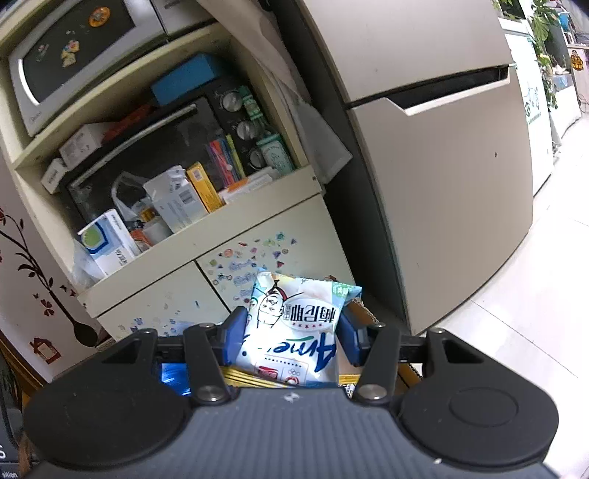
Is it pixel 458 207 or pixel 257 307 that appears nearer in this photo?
pixel 257 307

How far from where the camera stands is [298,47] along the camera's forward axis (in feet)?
1.260

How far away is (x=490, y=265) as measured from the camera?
1.957 ft

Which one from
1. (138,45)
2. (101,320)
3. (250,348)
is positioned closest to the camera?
(250,348)

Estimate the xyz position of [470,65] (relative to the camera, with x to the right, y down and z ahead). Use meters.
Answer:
(0.371, -0.376, 0.381)

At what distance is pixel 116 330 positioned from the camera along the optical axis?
1.537 ft

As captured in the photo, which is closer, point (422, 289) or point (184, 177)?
point (184, 177)

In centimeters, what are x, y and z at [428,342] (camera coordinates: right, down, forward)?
(4.6, 3.2, 7.9)

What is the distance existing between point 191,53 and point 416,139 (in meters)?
0.442

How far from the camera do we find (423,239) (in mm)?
482

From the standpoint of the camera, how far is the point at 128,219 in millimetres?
491

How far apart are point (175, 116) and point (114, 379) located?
19.72 inches

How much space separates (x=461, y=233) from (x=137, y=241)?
0.660 meters

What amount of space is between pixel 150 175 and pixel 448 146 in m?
0.593

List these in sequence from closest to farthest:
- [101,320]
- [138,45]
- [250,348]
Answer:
[250,348] < [138,45] < [101,320]

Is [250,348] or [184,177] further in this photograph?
[184,177]

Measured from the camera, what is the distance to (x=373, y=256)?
0.591 meters

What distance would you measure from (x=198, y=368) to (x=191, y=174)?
17.35 inches

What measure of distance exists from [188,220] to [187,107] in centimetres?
21.6

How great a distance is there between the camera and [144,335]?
81mm

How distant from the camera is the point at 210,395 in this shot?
55 mm

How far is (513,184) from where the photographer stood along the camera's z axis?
0.532 m

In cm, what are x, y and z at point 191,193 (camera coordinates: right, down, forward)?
(-16.5, -8.9, 42.8)
